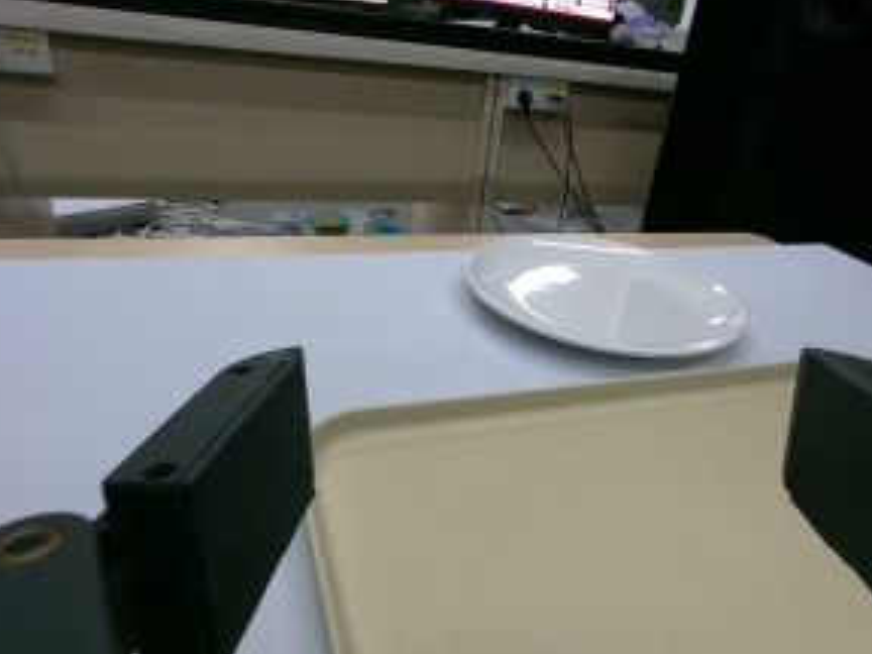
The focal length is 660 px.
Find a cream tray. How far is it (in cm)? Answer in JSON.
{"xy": [355, 431], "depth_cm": 30.6}
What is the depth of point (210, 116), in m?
1.366
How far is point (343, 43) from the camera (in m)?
1.342
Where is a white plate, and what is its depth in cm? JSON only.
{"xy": [604, 295], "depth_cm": 49.4}
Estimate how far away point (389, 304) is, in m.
0.441
